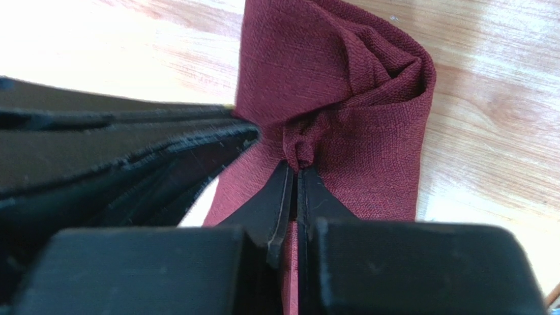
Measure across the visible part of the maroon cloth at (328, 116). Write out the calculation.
True size ≈ 7.9 cm
Edge pixels: (236, 100), (423, 134)
Apparent size = √((423 - 236)² + (134 - 100)²) = 190 px
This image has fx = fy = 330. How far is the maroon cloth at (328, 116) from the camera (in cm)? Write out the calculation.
Depth = focal length · true size / apparent size = 330 · 7.9 / 190 = 13.7 cm
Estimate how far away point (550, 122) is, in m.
0.125
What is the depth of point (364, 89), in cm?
13.0
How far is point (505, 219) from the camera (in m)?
0.147
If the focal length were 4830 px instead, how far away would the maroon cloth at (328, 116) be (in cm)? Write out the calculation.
Depth = focal length · true size / apparent size = 4830 · 7.9 / 190 = 200.8 cm
